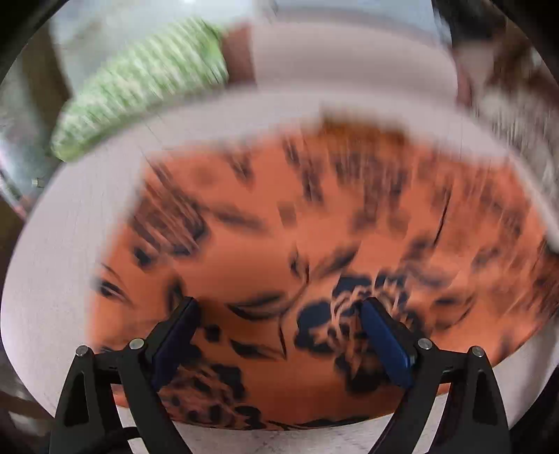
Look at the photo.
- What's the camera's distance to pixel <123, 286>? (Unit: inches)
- Its depth is about 4.8 in.
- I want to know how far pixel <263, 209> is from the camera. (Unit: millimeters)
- Roughly 153 mm from the viewpoint.
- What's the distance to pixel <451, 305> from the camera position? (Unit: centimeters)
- Maybe 9.8 cm.
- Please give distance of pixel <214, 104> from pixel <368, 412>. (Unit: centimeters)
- Roughly 47.7 cm.
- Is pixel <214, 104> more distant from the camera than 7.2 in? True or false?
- True
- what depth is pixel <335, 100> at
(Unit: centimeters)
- Maybe 32.2 cm.
